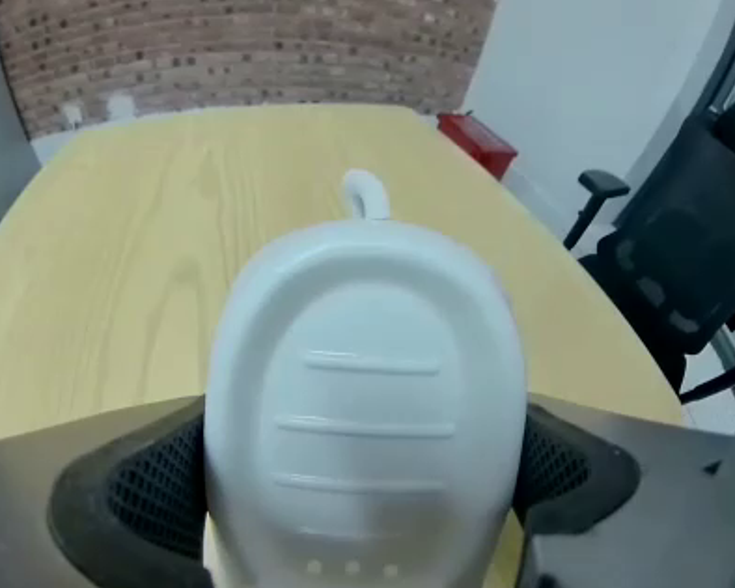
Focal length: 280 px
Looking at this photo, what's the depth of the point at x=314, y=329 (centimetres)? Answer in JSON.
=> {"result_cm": 6.8}
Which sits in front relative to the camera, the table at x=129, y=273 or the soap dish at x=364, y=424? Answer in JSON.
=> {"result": "soap dish"}
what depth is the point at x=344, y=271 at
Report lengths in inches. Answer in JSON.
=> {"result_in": 2.6}
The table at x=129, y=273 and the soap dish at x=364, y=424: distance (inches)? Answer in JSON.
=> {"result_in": 8.4}
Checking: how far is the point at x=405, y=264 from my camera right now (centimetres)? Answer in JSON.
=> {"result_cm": 6.6}
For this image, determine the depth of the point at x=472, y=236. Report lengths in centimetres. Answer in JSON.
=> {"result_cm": 26.9}
